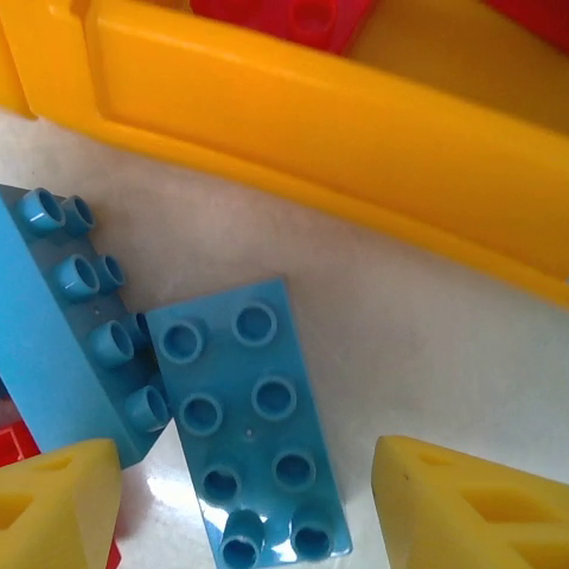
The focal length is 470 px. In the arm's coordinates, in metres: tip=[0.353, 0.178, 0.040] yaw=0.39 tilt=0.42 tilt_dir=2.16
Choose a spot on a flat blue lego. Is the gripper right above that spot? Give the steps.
Flat blue lego: pixel (249, 433)
Spot straight below the gripper: (248, 442)
Gap right in the picture ~ 0.000 m
Gap up in the picture ~ 0.002 m
Picture right, in the arm's axes = (cos(yaw), sin(yaw)) = (cos(0.39), sin(0.39)) = (0.925, 0.380)
Picture up, in the arm's axes = (-sin(yaw), cos(yaw)) = (-0.380, 0.925)
Move = gap right * picture right + gap up * picture up = 0.000 * (0.925, 0.380) + 0.002 * (-0.380, 0.925) = (-0.001, 0.002) m
Target = tip + move = (0.353, 0.178) + (-0.001, 0.002) = (0.352, 0.180) m
Length of the move = sqrt((-0.001)**2 + 0.002**2) = 0.002 m
Lined up (within 0.02 m)? 0.002 < 0.02, so yes
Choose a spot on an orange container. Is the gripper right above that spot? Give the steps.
Orange container: pixel (338, 130)
Spot straight below the gripper: (248, 442)
Gap right in the picture ~ 0.017 m
Gap up in the picture ~ 0.060 m
Picture right, in the arm's axes = (cos(yaw), sin(yaw)) = (cos(0.39), sin(0.39)) = (0.925, 0.380)
Picture up, in the arm's axes = (-sin(yaw), cos(yaw)) = (-0.380, 0.925)
Move = gap right * picture right + gap up * picture up = 0.017 * (0.925, 0.380) + 0.060 * (-0.380, 0.925) = (-0.007, 0.062) m
Target = tip + move = (0.353, 0.178) + (-0.007, 0.062) = (0.346, 0.240) m
Length of the move = sqrt((-0.007)**2 + 0.062**2) = 0.062 m
Lined up (within 0.02 m)? 0.062 >= 0.02, so no
